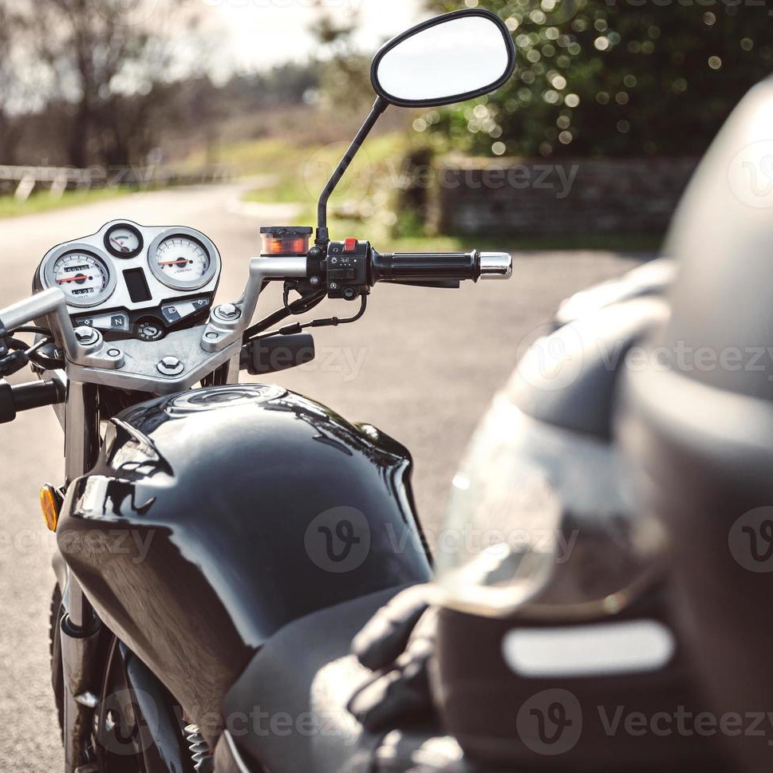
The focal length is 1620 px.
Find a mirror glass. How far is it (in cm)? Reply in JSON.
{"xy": [445, 61], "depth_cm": 154.8}
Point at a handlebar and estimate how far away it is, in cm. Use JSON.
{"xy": [222, 329], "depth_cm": 156.6}
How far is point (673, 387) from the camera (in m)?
0.969
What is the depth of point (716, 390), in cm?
95.8
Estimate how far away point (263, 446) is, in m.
1.384
